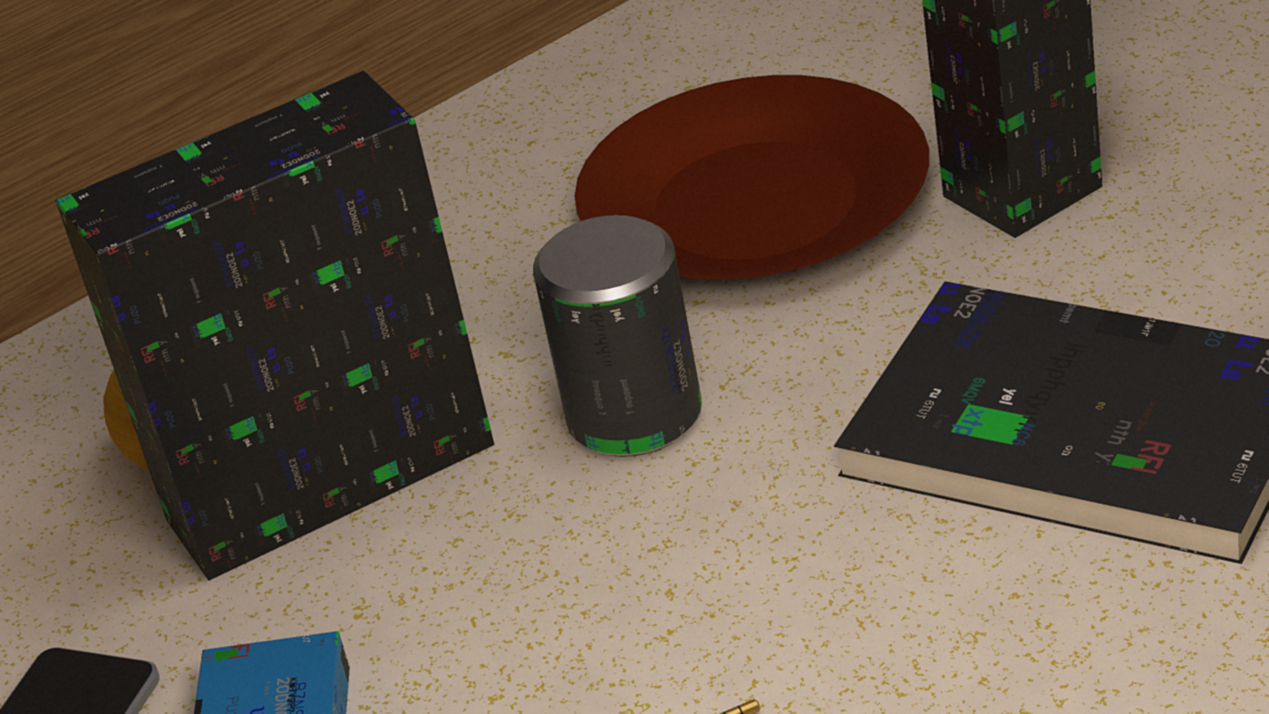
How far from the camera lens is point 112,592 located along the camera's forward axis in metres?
1.43

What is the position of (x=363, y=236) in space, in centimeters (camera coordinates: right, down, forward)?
(-13.5, -6.0, 136.2)

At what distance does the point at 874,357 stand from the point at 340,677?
0.35 meters

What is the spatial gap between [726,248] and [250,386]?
12.91 inches

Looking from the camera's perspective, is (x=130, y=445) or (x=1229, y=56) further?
(x=1229, y=56)

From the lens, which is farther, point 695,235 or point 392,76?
point 392,76

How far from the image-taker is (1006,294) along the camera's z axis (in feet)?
4.83

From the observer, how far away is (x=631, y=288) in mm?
1380

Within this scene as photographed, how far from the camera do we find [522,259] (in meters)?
1.60

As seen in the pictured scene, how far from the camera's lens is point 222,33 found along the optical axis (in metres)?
3.75

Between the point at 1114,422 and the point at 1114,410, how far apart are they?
0.01m

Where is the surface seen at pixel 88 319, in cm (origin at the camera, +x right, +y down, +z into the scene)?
(-32.6, -2.2, 162.7)

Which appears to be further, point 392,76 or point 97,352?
point 392,76

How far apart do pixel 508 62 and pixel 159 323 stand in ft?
7.44

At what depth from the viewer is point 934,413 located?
1402 mm

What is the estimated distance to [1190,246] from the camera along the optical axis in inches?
59.58

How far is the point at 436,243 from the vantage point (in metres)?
1.39

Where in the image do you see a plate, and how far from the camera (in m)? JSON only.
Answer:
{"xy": [760, 172], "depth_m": 1.631}

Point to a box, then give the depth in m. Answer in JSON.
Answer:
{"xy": [282, 320], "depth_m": 1.362}
